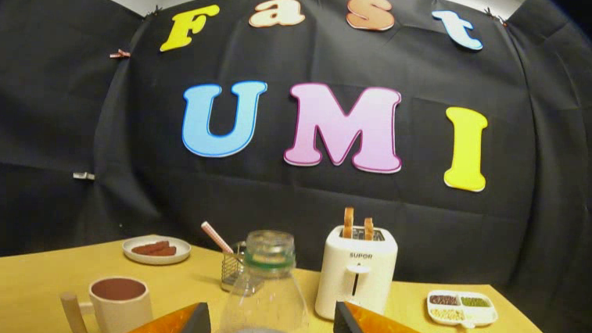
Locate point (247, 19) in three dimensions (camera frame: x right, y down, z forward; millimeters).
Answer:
(-182, -719, 897)

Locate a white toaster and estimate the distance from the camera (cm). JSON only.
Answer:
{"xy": [357, 270], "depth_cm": 33.4}

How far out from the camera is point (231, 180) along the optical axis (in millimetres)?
781

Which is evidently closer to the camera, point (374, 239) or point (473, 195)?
point (374, 239)

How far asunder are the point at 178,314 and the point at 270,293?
0.056 m

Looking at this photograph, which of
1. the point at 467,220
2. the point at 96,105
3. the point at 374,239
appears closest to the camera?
the point at 374,239

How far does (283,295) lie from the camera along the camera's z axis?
0.443 ft

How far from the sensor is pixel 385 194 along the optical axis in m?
0.681

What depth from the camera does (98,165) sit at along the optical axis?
89.5cm

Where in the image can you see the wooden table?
[4, 300]

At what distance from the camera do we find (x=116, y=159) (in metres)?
0.908

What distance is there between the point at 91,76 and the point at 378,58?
4.028ft

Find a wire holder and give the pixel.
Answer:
(231, 266)

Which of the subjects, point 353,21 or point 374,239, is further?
point 353,21

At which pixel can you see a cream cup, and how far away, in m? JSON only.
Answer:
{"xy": [118, 304], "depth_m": 0.188}

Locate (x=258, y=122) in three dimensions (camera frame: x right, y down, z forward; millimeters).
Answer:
(-116, -162, 794)

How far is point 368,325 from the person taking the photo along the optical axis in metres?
0.099

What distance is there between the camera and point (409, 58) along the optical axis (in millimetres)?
740

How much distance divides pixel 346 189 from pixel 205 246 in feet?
1.650

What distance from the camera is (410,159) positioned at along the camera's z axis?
2.246 feet

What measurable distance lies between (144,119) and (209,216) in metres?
0.560

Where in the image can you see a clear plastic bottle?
[262, 332]
